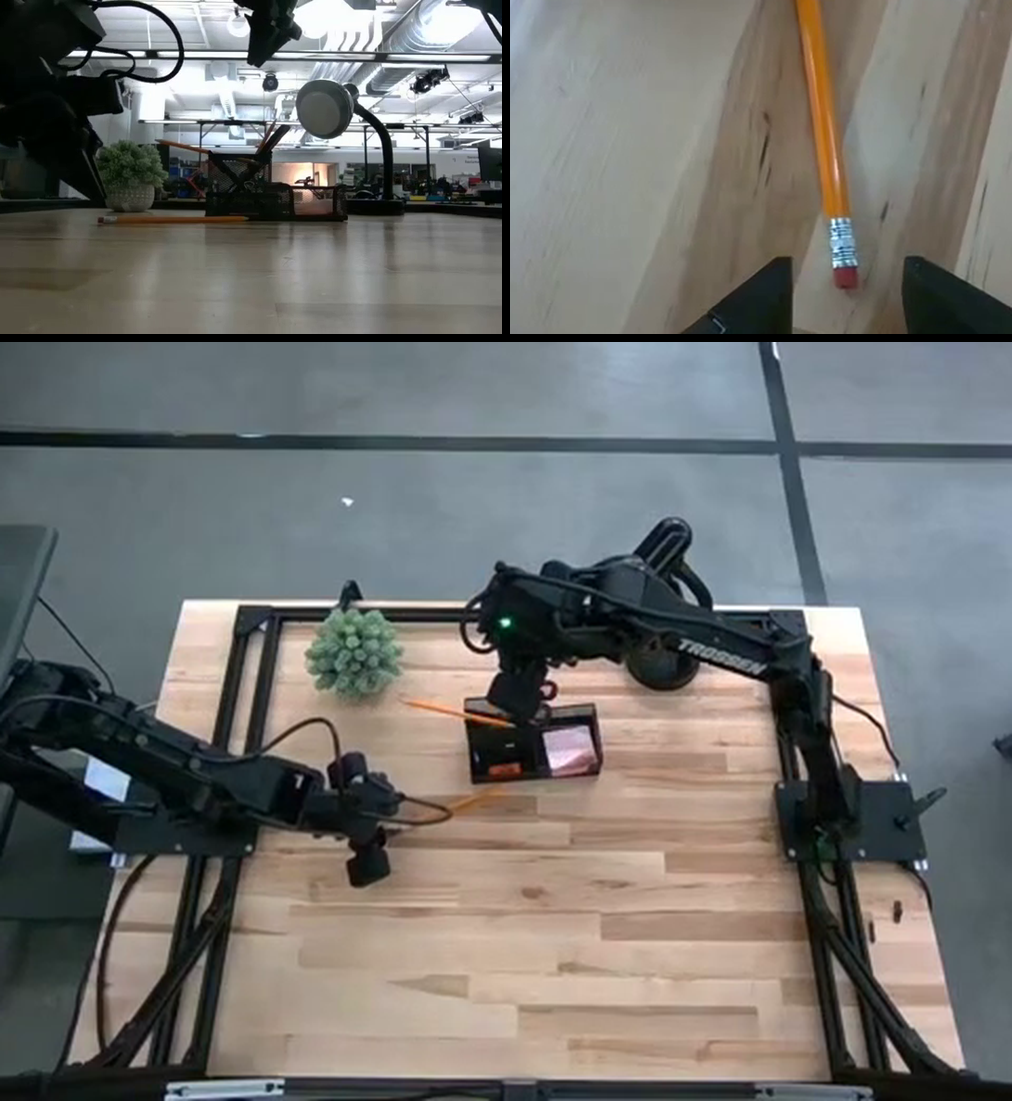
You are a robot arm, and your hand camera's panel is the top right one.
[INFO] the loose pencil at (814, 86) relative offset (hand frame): 1.1 centimeters to the left, then 4.0 centimeters up, then 5.4 centimeters forward
